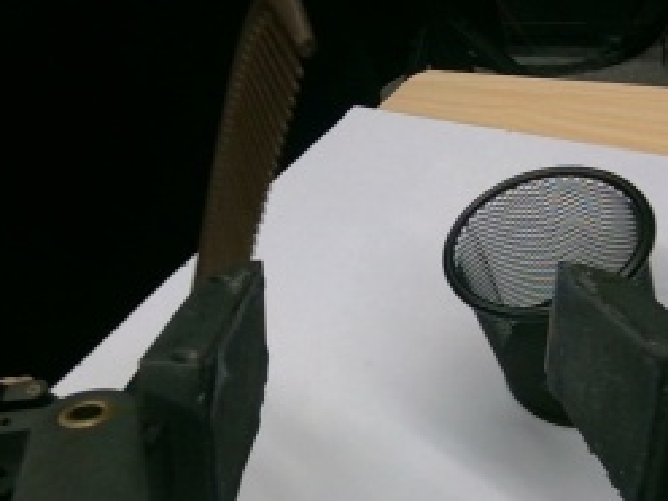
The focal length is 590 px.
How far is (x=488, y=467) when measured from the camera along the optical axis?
0.290 meters

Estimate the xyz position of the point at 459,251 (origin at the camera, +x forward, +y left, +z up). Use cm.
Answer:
(27.5, -6.0, -0.1)

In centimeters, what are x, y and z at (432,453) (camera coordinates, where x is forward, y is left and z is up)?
(30.9, -5.3, -10.9)

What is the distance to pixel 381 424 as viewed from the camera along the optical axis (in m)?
0.337

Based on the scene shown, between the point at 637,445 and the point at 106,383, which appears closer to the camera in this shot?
the point at 637,445

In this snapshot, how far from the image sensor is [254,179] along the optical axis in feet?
0.485

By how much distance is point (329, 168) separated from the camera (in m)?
0.558

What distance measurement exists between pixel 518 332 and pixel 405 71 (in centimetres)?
148.7

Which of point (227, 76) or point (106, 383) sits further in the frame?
point (227, 76)

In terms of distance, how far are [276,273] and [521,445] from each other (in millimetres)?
252

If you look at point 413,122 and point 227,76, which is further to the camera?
point 227,76

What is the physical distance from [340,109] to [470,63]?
1.191 feet

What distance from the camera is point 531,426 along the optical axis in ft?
0.966

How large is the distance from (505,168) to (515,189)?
171mm

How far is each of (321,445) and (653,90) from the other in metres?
0.376

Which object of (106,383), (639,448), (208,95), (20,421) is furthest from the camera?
(208,95)

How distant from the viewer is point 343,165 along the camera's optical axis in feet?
1.806

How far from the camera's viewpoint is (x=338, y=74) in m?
1.519

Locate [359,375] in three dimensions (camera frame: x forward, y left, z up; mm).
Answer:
(370, -17, -80)

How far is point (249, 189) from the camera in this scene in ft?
0.499

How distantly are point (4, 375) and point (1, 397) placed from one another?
42.95 inches

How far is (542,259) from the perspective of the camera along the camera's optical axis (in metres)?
0.301

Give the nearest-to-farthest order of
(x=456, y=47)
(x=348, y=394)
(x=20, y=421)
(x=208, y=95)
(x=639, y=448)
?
(x=639, y=448)
(x=20, y=421)
(x=348, y=394)
(x=208, y=95)
(x=456, y=47)
